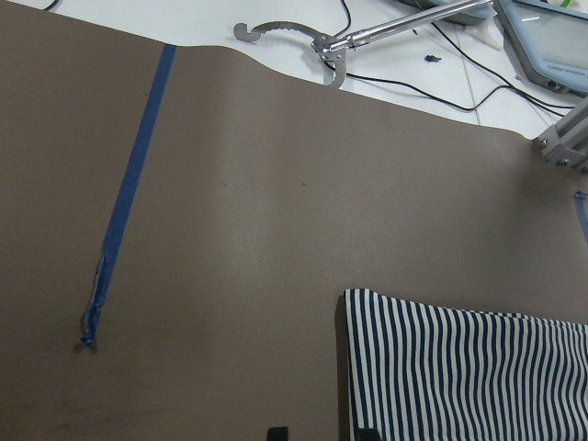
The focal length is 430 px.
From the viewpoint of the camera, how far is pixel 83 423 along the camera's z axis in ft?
0.699

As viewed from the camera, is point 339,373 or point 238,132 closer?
point 339,373

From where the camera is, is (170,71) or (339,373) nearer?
(339,373)

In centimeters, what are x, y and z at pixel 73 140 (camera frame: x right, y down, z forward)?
(-15.0, -5.6, 28.9)

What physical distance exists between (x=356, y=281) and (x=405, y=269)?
0.043m

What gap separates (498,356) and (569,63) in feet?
2.105

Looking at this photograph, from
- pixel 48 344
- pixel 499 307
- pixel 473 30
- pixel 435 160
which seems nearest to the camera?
pixel 48 344

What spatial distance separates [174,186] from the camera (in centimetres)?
29.4

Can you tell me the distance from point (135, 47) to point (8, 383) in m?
0.262

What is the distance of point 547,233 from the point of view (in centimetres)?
37.9

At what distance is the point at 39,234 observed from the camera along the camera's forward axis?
0.828 ft

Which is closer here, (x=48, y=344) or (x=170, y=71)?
(x=48, y=344)

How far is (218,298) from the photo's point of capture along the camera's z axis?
0.264 metres

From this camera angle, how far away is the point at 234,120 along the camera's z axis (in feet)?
1.113

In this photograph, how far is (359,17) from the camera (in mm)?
653

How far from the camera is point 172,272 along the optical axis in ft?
0.866

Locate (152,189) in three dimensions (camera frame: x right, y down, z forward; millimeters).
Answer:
(-95, -22, 288)

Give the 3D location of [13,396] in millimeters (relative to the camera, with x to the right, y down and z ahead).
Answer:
(-139, 86, 210)

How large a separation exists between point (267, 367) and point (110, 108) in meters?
0.214

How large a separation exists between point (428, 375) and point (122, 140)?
0.263 metres

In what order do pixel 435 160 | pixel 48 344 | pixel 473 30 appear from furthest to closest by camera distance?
pixel 473 30 > pixel 435 160 > pixel 48 344

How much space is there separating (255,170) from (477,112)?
1.435ft

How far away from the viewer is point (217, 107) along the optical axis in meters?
0.340
